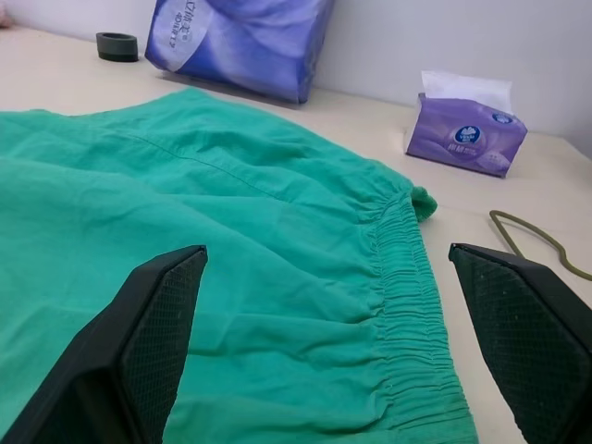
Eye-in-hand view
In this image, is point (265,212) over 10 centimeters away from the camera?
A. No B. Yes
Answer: B
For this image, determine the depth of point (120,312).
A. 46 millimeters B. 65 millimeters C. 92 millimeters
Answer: B
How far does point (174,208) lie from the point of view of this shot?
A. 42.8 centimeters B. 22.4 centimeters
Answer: B
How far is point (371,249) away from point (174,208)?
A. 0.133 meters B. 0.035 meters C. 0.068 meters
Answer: A
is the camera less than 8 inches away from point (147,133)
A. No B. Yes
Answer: A
